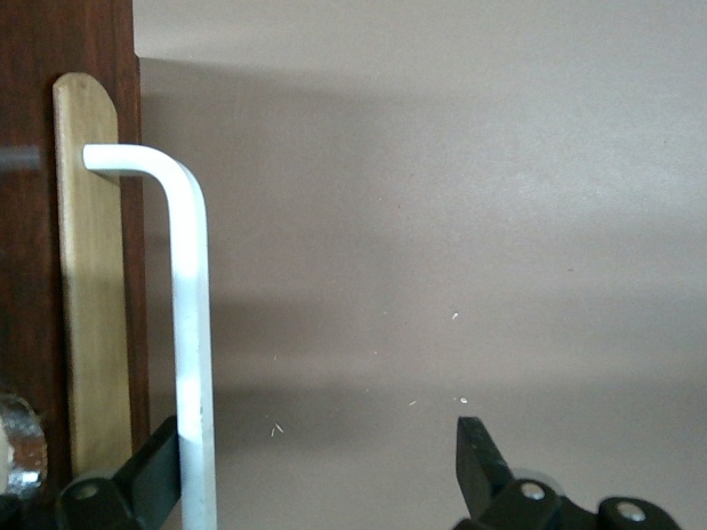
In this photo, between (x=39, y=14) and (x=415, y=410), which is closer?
(x=39, y=14)

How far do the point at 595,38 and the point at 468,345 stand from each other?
202mm

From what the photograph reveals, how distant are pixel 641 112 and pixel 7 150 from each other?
313 mm

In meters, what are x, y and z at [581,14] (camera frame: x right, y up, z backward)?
(0.138, 0.151, -0.267)

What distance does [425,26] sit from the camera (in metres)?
0.270

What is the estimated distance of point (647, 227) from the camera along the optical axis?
27.1 centimetres

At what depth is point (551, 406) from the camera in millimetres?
277

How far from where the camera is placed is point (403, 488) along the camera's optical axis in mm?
283

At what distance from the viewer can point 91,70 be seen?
150 mm

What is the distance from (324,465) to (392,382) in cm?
7.1

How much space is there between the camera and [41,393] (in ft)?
0.408

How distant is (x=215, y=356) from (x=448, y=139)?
20.1 centimetres

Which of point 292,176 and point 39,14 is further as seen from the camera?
point 292,176

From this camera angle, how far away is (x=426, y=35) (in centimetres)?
27.1

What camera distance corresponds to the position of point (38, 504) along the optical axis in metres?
0.119

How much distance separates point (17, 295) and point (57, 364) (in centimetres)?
2.4

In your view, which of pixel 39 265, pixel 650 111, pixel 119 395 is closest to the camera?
pixel 39 265

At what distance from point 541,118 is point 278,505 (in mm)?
298

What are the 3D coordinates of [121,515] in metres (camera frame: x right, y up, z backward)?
(-0.049, -0.053, -0.092)

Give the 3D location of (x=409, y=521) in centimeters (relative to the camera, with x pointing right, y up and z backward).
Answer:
(3.7, -16.8, -28.4)

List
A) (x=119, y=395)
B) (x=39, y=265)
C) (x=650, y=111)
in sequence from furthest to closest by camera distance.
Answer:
(x=650, y=111) > (x=119, y=395) > (x=39, y=265)

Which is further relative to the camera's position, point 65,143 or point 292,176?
point 292,176

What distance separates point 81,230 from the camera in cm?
13.6
